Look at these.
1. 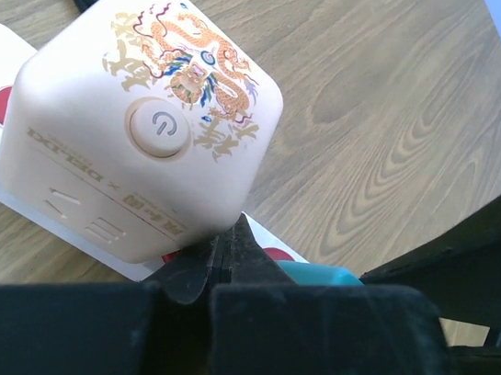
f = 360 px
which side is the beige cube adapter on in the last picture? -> left
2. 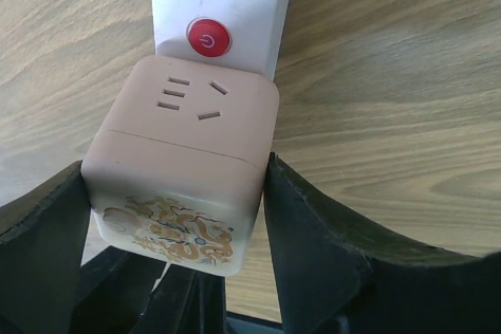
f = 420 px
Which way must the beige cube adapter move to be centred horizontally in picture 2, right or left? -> right
